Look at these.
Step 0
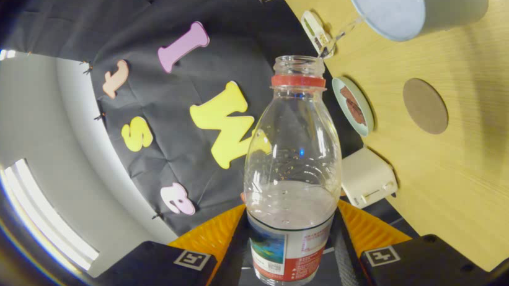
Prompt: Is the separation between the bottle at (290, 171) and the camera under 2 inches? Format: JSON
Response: {"estimate": false}

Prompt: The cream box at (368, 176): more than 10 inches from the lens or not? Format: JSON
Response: {"estimate": true}

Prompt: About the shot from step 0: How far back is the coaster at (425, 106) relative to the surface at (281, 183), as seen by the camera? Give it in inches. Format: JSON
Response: {"estimate_in": 5.5}

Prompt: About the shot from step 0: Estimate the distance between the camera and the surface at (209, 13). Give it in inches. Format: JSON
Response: {"estimate_in": 29.5}

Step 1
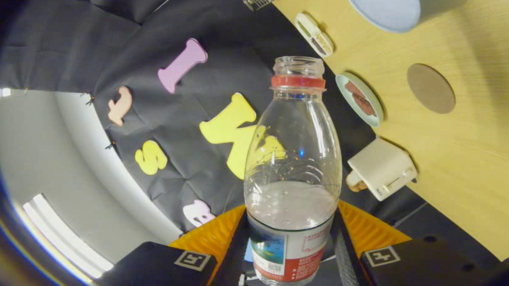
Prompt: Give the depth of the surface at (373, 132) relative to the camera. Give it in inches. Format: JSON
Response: {"estimate_in": 27.9}

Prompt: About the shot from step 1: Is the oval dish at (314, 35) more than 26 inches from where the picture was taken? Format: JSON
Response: {"estimate": false}

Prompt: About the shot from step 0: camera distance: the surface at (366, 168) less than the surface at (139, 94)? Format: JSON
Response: {"estimate": true}

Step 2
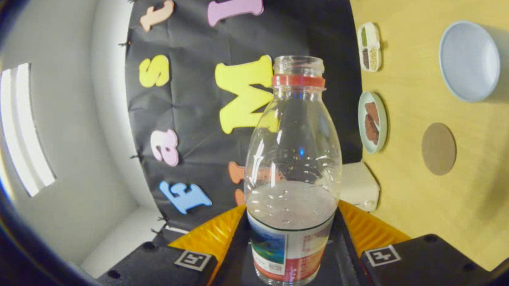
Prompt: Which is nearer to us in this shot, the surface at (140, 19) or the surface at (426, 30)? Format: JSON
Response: {"estimate": "surface at (426, 30)"}

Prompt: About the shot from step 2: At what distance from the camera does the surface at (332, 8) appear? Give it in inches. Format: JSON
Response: {"estimate_in": 24.3}

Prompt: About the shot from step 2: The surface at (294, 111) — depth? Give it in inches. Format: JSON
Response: {"estimate_in": 4.0}

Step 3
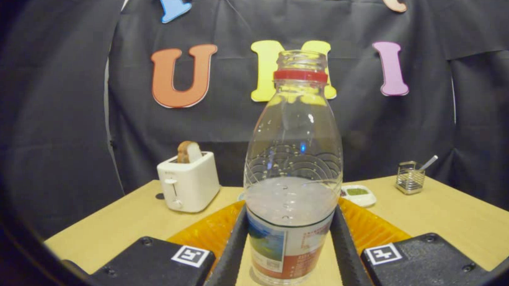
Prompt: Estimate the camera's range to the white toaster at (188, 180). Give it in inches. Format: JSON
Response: {"estimate_in": 20.4}

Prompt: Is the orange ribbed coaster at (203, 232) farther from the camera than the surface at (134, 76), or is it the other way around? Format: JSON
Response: {"estimate": "surface at (134, 76)"}

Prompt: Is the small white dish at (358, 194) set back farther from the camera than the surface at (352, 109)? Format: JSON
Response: {"estimate": false}

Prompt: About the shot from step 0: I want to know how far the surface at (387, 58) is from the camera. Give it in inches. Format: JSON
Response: {"estimate_in": 10.7}

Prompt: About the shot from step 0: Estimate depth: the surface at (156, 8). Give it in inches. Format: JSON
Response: {"estimate_in": 31.2}

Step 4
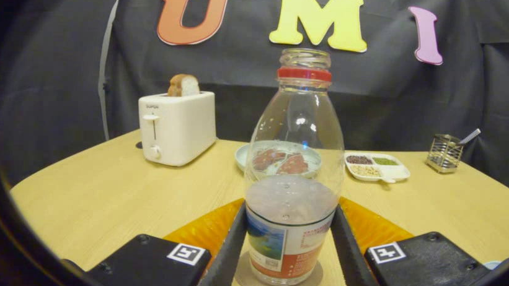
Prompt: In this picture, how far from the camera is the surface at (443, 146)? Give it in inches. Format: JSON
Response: {"estimate_in": 14.7}

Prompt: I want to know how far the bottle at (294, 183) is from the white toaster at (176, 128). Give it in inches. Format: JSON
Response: {"estimate_in": 13.6}

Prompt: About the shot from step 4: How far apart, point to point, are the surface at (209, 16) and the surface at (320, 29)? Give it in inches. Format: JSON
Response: {"estimate_in": 16.0}

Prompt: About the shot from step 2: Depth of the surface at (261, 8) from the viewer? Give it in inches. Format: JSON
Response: {"estimate_in": 28.4}

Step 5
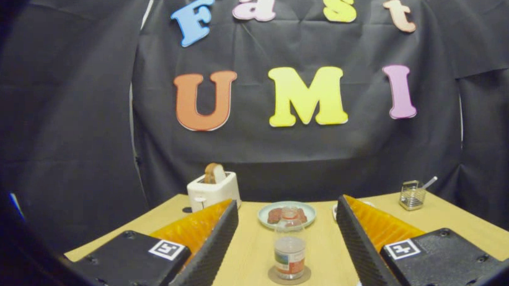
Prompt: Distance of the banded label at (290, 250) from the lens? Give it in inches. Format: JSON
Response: {"estimate_in": 12.6}

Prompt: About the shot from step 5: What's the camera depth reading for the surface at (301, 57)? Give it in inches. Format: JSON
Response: {"estimate_in": 33.9}

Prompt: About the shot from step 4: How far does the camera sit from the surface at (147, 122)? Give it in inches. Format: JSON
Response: {"estimate_in": 15.2}

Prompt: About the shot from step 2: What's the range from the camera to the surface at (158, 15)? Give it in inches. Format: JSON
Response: {"estimate_in": 36.4}

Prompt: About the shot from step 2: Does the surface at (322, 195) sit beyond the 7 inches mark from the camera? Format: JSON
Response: {"estimate": false}

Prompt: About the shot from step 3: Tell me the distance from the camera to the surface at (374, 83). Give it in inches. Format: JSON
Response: {"estimate_in": 29.1}

